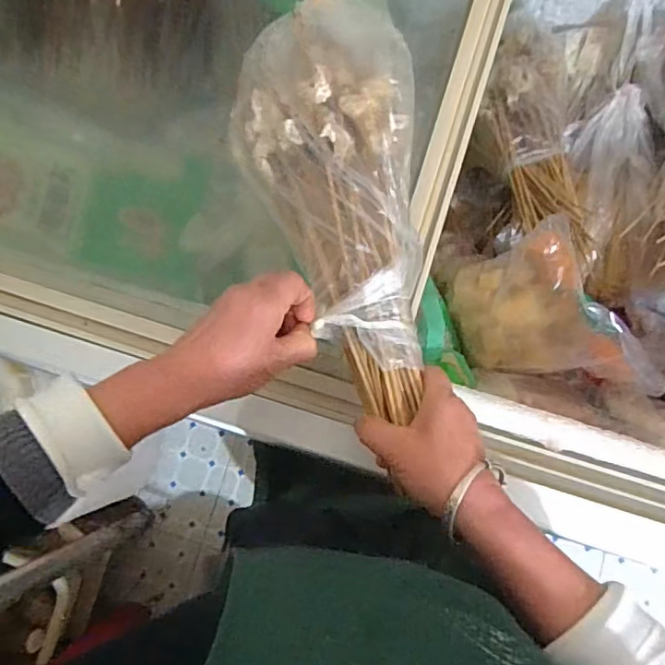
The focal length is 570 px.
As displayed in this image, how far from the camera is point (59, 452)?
336mm

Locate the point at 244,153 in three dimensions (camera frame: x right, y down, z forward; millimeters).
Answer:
(-74, -152, 488)

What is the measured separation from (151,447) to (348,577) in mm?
1099

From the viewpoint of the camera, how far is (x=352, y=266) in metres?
0.423

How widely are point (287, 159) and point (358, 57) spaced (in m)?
0.091

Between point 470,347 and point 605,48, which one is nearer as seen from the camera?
point 470,347

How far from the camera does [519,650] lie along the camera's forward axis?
28.0 cm

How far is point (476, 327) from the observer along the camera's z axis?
2.459ft

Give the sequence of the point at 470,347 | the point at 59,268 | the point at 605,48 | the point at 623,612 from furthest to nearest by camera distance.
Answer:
the point at 605,48 > the point at 470,347 > the point at 59,268 > the point at 623,612

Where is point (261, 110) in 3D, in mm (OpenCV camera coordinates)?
(-56, -177, 457)

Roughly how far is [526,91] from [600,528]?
93.0 centimetres

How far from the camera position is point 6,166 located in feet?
2.268

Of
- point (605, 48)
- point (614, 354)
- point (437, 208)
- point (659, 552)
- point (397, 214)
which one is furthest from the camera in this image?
point (659, 552)

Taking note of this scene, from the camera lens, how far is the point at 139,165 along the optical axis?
0.763 meters

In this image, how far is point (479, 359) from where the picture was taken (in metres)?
0.760

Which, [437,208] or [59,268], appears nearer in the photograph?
[437,208]

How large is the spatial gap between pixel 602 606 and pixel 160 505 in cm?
115.9

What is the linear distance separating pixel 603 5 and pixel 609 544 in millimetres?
1049

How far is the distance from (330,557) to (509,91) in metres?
0.706

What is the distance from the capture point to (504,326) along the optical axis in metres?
0.737

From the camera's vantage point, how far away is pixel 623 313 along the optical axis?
0.854 meters

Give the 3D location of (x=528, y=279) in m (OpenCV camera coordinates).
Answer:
(0.249, -0.068, 0.719)

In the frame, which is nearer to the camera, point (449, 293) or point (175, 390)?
point (175, 390)
